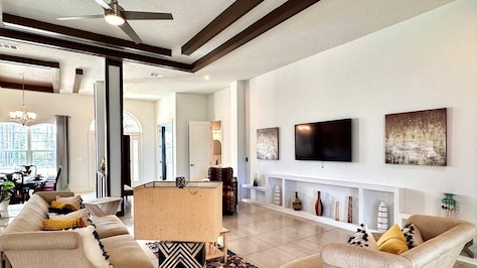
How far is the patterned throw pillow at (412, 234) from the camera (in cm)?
204.5
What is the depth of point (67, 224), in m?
2.42
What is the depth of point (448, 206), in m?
3.55
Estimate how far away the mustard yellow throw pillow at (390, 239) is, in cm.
182.3
